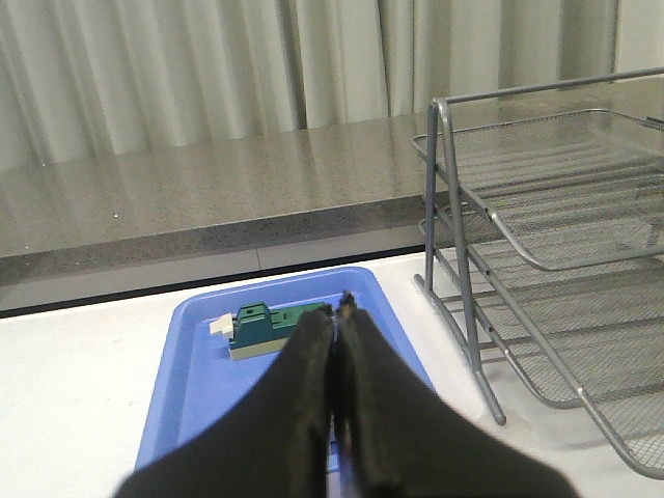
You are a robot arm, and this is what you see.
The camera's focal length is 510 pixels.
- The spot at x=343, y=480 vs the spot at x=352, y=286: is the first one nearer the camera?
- yes
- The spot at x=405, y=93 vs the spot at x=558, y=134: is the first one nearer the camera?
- no
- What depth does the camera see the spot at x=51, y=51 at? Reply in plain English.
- Roughly 121 cm.
